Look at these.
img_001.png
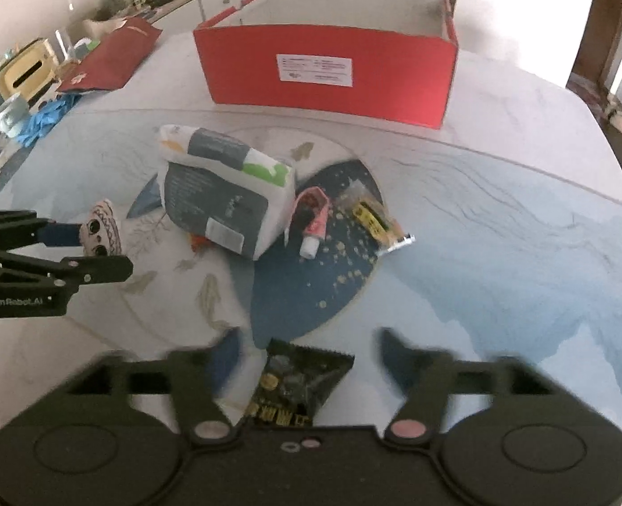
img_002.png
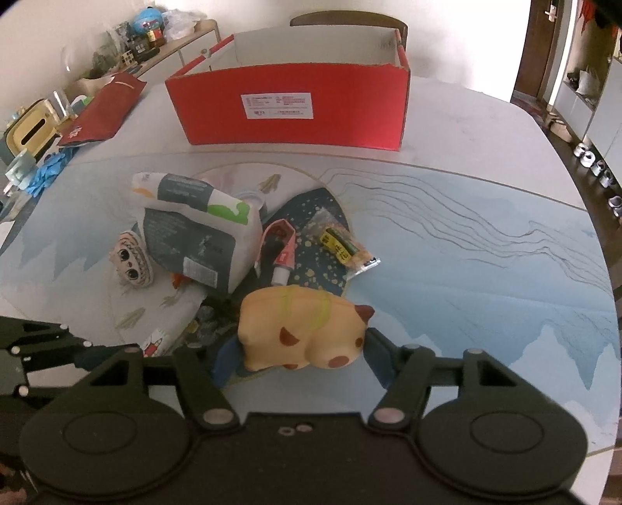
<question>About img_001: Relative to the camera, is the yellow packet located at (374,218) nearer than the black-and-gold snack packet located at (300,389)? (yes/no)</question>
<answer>no</answer>
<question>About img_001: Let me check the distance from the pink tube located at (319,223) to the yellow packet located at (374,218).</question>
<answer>Somewhere around 0.041 metres.</answer>
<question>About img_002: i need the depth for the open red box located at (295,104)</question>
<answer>Maybe 0.277 metres.</answer>
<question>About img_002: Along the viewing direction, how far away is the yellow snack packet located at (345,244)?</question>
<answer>It's about 0.223 metres away.</answer>
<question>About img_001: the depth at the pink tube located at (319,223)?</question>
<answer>Around 0.244 metres.</answer>
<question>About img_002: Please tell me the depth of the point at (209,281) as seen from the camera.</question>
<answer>I'd estimate 0.214 metres.</answer>
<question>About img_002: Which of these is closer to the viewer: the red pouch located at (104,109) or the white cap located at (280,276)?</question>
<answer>That would be the white cap.</answer>
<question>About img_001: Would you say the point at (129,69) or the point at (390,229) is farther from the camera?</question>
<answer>The point at (129,69) is the farther one.</answer>
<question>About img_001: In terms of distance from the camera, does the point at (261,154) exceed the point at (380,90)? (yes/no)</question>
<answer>no</answer>
